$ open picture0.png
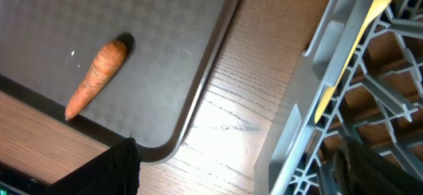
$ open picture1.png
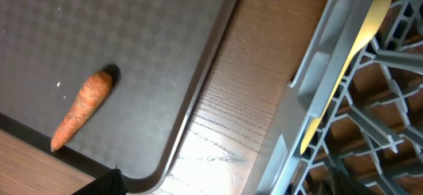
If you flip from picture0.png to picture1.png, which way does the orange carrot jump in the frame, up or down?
Down.

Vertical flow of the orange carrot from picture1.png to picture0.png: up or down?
Up.

